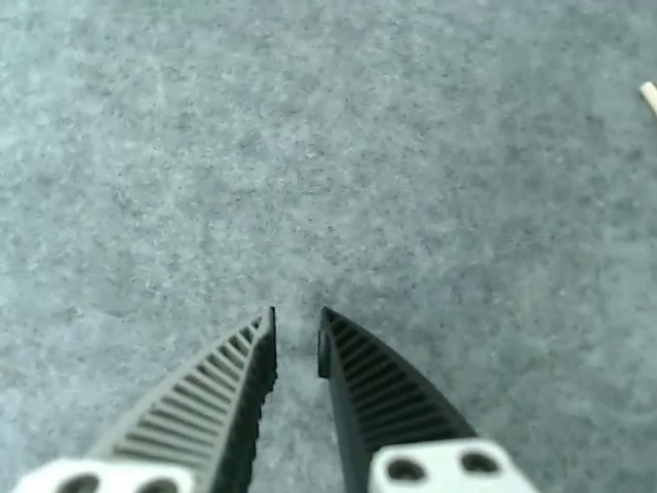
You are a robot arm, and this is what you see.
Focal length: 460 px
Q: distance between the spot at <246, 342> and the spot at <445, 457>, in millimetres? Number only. 55
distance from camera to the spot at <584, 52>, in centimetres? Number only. 18.3
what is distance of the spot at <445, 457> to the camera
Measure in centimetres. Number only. 7.3
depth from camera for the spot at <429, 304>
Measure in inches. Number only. 6.8
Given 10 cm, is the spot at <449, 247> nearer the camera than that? no
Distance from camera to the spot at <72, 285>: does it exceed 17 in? no
